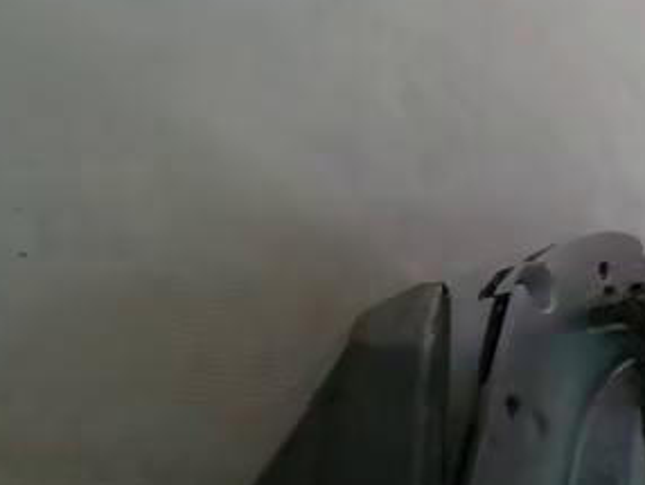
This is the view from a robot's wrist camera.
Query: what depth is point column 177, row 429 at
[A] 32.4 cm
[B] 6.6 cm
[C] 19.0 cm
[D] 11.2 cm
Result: [D]
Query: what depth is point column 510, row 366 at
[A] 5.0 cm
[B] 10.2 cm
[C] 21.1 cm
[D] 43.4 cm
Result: [B]
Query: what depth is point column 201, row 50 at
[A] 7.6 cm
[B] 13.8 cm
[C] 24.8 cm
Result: [B]
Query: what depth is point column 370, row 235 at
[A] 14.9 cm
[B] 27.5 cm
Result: [A]
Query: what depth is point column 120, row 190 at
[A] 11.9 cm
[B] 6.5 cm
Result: [A]
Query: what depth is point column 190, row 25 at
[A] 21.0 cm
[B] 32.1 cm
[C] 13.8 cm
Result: [C]
